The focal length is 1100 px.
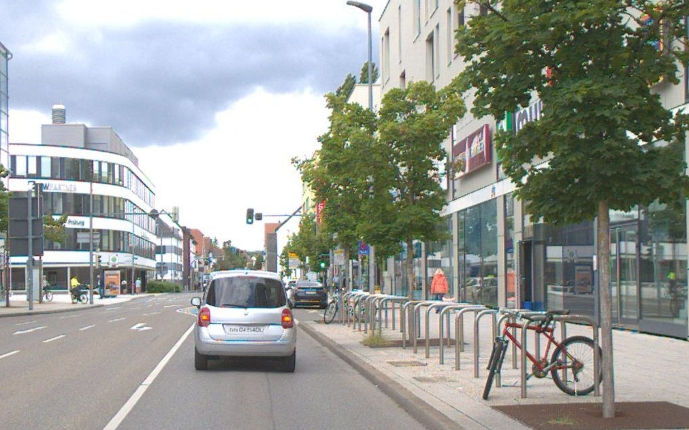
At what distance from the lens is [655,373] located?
15.9 m

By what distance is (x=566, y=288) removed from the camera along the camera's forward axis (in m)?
29.2

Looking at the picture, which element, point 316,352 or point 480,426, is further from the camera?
point 316,352

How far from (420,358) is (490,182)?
771 inches

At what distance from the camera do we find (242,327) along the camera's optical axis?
1688cm

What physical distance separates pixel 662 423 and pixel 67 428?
233 inches

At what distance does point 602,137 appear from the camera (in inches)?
446

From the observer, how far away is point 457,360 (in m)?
18.6

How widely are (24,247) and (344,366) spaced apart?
3740 centimetres

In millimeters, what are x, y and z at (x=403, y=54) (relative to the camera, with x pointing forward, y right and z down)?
(58069, 3004, -7909)

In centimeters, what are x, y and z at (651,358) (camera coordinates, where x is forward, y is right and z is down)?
(1865, 506, 227)

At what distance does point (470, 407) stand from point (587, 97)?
3.59m

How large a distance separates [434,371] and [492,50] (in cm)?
676

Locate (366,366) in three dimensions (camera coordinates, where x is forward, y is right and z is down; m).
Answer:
(17.90, 0.36, 2.35)

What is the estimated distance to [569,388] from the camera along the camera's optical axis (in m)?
13.1

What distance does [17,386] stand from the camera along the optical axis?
600 inches

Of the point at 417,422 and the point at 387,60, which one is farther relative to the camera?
the point at 387,60

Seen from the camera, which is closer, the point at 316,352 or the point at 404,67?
the point at 316,352

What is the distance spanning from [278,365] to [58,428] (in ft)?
22.9

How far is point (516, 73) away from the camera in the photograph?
11.6 metres

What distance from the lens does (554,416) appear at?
11.1 meters

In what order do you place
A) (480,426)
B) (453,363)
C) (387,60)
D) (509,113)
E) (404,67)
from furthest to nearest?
1. (387,60)
2. (404,67)
3. (453,363)
4. (509,113)
5. (480,426)

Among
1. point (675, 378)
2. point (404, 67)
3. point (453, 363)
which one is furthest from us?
point (404, 67)
